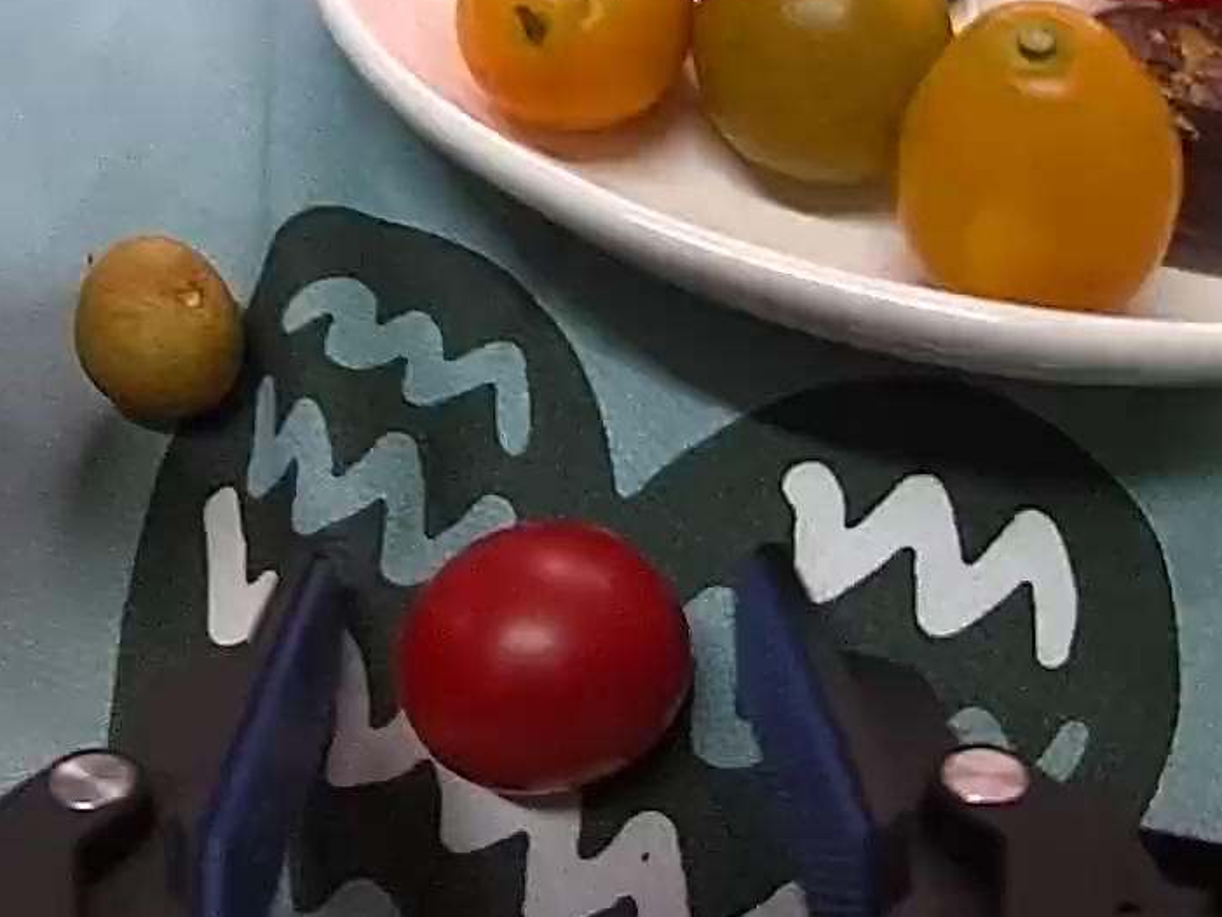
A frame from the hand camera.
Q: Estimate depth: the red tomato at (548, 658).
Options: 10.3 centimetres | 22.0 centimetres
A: 10.3 centimetres
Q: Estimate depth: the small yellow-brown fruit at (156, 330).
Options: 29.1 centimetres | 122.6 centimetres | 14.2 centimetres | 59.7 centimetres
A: 14.2 centimetres
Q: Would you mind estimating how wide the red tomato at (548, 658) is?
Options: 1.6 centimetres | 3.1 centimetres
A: 3.1 centimetres
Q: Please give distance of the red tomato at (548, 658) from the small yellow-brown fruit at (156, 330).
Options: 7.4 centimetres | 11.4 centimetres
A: 7.4 centimetres
